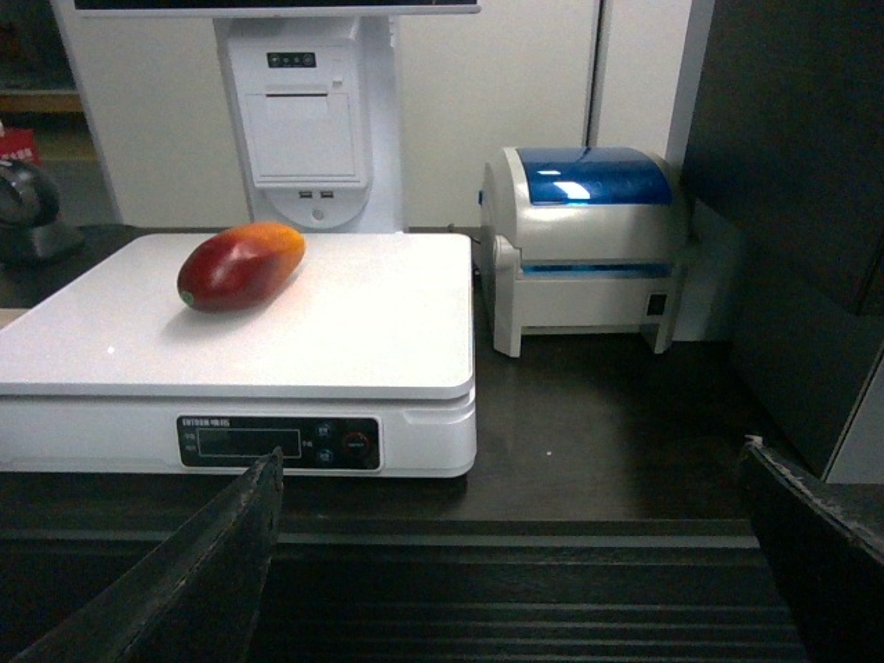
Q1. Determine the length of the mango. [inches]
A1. 4.1

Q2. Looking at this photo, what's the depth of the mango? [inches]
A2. 15.7

